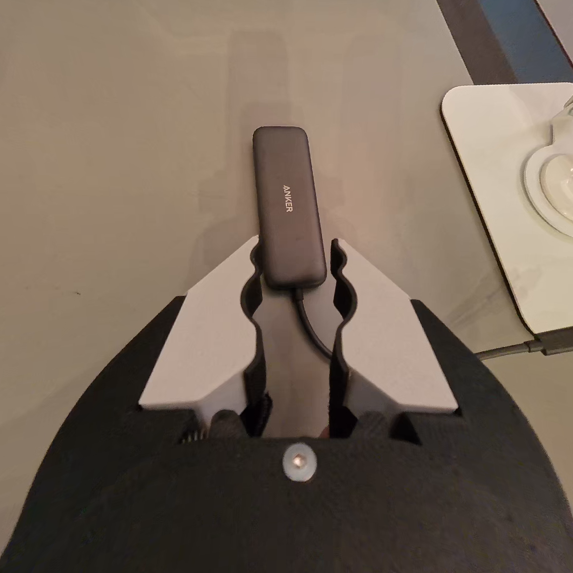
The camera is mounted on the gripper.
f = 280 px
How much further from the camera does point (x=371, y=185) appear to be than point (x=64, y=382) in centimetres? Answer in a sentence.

Point (x=371, y=185) sits deeper in the scene than point (x=64, y=382), by 4cm.

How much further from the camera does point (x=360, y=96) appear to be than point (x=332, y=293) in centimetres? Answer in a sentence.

Point (x=360, y=96) sits deeper in the scene than point (x=332, y=293), by 4cm.

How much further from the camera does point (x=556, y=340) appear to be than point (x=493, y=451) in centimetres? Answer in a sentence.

Point (x=556, y=340) sits deeper in the scene than point (x=493, y=451), by 9cm.

